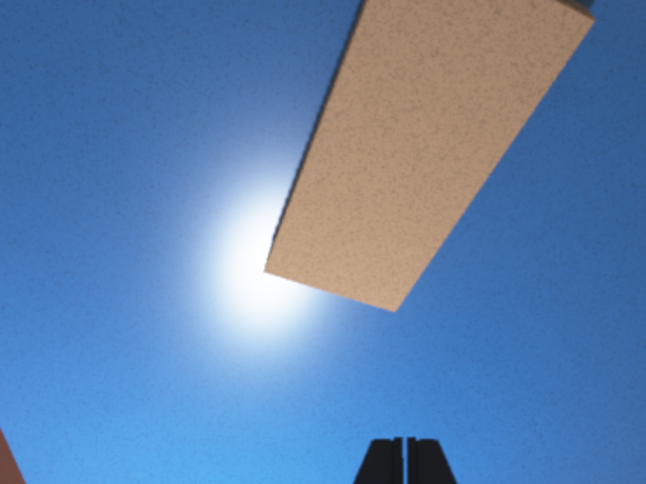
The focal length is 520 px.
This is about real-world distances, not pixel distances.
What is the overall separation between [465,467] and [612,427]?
7.09 inches

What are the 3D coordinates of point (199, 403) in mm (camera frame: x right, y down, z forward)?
(-123, 166, 551)

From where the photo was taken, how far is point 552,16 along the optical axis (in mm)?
240

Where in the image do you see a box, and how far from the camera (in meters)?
[418, 117], 0.285 meters

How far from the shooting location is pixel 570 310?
0.40 meters

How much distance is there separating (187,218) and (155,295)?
93 millimetres

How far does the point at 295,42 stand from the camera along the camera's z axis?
0.29m

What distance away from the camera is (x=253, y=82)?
1.008 ft

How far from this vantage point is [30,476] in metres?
0.70

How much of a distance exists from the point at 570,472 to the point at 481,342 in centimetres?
29.8

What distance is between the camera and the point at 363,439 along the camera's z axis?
0.58 m

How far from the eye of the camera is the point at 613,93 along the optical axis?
0.918ft

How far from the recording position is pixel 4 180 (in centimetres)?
37.8

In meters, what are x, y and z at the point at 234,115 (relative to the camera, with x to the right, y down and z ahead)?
(-0.051, -0.075, 0.323)
